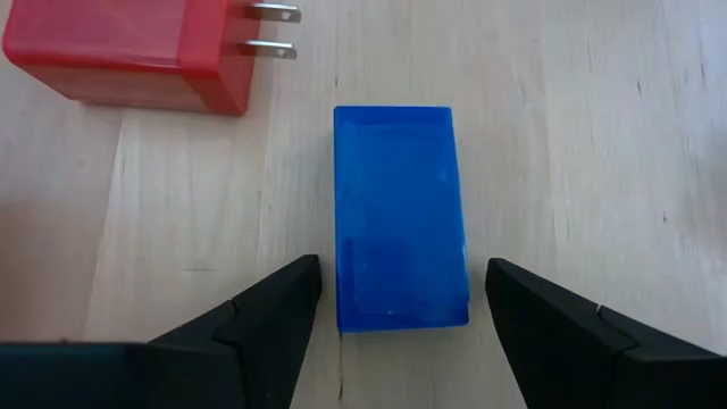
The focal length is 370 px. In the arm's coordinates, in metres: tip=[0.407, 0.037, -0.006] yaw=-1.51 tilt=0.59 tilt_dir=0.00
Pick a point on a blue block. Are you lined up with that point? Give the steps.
Blue block: at (400, 216)
Spot straight below the gripper: (400, 272)
Error right in the image ≈ -0.001 m
Error up in the image ≈ 0.014 m
Image right, in the arm's axes = (cos(yaw), sin(yaw)) = (cos(-1.51), sin(-1.51)) = (0.061, -0.998)
Image up, in the arm's axes = (-sin(yaw), cos(yaw)) = (0.998, 0.061)
Move = error right × image right + error up × image up = -0.001 × (0.061, -0.998) + 0.014 × (0.998, 0.061) = (0.014, 0.002) m
Target = tip + move = (0.407, 0.037) + (0.014, 0.002) = (0.421, 0.039) m
Distance to move = √(0.014² + 0.002²) = 0.014 m
Lined up (within 0.02 m)? 0.014 < 0.02, so yes
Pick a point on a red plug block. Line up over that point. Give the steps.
Red plug block: at (125, 51)
Spot straight below the gripper: (400, 272)
Error right in the image ≈ -0.073 m
Error up in the image ≈ 0.055 m
Image right, in the arm's axes = (cos(yaw), sin(yaw)) = (cos(-1.51), sin(-1.51)) = (0.061, -0.998)
Image up, in the arm's axes = (-sin(yaw), cos(yaw)) = (0.998, 0.061)
Move = error right × image right + error up × image up = -0.073 × (0.061, -0.998) + 0.055 × (0.998, 0.061) = (0.050, 0.076) m
Target = tip + move = (0.407, 0.037) + (0.050, 0.076) = (0.457, 0.113) m
Distance to move = √(0.050² + 0.076²) = 0.091 m
Already lined up (within 0.02 m)? 0.091 ≥ 0.02, so no
